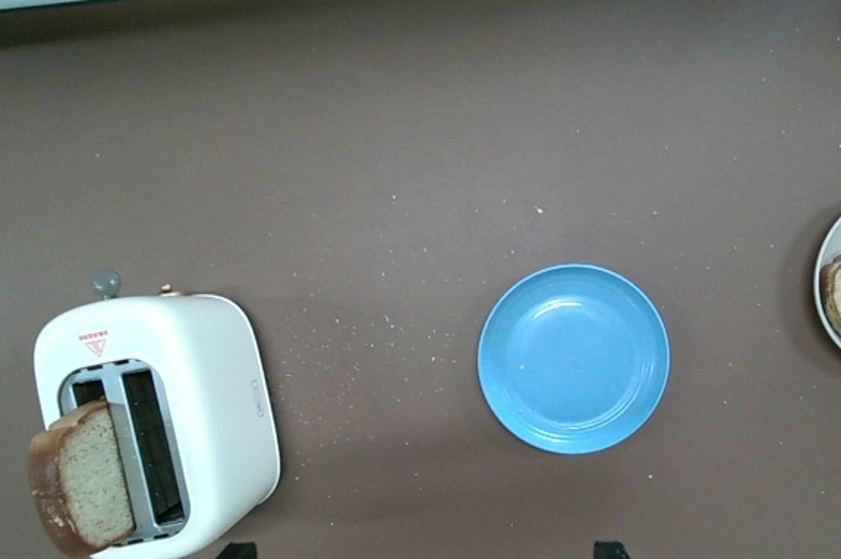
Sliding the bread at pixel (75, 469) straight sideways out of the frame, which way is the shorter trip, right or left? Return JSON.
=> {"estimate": "left"}
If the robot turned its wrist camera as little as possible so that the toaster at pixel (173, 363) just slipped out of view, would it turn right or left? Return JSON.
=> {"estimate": "right"}
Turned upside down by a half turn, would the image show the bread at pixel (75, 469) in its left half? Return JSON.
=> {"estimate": "no"}
